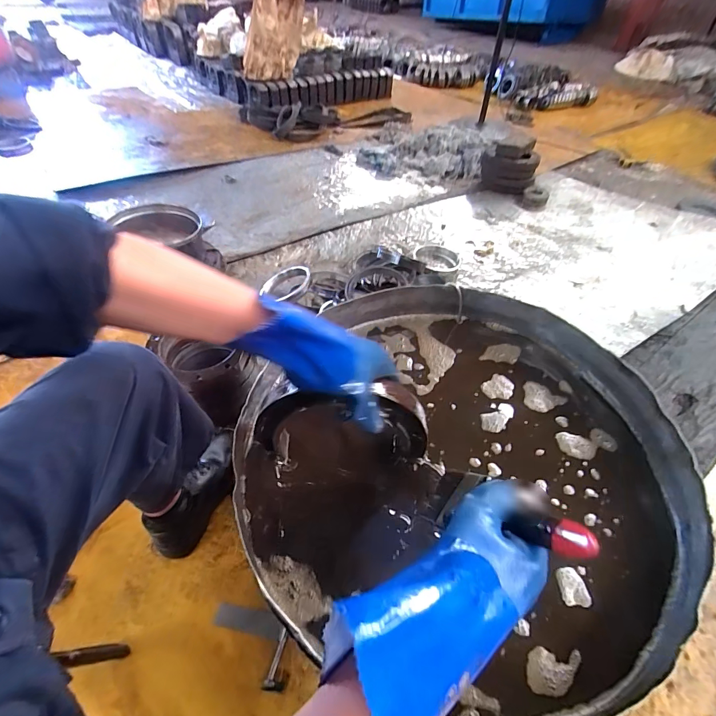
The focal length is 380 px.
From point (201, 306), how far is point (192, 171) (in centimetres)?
192.0

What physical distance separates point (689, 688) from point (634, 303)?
1.00 m

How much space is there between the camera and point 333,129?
230.0 centimetres

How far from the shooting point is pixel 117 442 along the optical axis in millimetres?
419

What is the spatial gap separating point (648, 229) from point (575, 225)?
0.26 meters

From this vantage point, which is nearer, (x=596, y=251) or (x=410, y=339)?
(x=410, y=339)

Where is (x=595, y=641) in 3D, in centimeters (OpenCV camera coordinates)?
(24.4, 29.2, 39.1)

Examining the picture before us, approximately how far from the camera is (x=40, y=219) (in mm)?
265

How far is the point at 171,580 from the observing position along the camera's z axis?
71.5 centimetres

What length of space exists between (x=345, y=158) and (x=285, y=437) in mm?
1877

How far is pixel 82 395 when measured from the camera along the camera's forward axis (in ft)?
1.33

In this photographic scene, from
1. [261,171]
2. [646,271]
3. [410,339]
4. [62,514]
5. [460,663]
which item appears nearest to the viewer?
[460,663]

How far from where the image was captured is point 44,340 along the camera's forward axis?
0.30 metres

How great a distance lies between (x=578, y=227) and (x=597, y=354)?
47.83 inches

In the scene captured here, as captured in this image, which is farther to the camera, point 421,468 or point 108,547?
point 108,547

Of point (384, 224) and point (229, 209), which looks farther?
point (229, 209)

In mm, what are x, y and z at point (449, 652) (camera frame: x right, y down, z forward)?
(55, 178, 229)

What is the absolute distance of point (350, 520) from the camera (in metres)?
0.47

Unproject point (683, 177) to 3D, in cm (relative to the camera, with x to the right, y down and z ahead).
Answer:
(180.4, -100.1, 210.8)

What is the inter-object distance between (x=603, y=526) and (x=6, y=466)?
0.66 metres

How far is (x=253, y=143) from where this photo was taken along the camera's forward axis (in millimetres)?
2219

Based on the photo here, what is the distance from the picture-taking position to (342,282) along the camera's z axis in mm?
1310

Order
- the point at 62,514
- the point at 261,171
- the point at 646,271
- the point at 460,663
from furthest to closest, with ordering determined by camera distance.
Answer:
1. the point at 261,171
2. the point at 646,271
3. the point at 62,514
4. the point at 460,663
